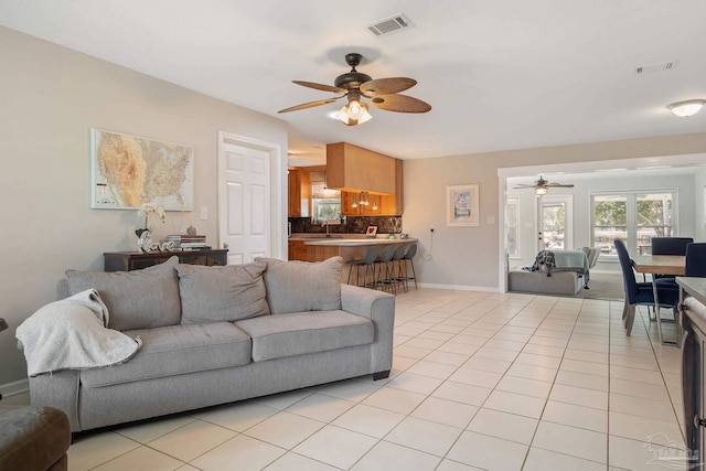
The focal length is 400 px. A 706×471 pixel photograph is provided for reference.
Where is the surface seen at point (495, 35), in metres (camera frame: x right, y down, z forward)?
(1.04, -1.46, 2.95)

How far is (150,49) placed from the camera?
10.4ft

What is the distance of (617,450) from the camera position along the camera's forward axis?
203cm

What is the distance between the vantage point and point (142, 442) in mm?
2123

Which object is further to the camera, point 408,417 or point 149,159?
point 149,159

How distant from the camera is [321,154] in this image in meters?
7.74

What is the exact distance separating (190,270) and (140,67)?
6.40 feet

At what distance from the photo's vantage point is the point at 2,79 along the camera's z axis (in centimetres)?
281

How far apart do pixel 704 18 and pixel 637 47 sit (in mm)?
459

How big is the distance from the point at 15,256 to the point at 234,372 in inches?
72.3

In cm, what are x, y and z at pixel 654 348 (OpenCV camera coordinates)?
(284, 106, 380)

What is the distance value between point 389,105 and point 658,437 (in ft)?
9.32

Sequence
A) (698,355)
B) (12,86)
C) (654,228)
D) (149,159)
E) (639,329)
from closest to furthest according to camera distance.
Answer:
(698,355), (12,86), (149,159), (639,329), (654,228)

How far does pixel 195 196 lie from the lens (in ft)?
13.7

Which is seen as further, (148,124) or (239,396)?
(148,124)

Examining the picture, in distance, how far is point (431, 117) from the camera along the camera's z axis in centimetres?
508

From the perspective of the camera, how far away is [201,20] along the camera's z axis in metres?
2.75

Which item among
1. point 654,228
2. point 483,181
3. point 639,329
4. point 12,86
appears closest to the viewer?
point 12,86

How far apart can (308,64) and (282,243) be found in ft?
7.84

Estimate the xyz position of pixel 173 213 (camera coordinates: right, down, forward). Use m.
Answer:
(-1.76, -0.22, 3.96)

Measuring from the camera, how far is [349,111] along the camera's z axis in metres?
3.31

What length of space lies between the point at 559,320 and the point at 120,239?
16.2 ft

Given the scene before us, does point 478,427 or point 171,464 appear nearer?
point 171,464
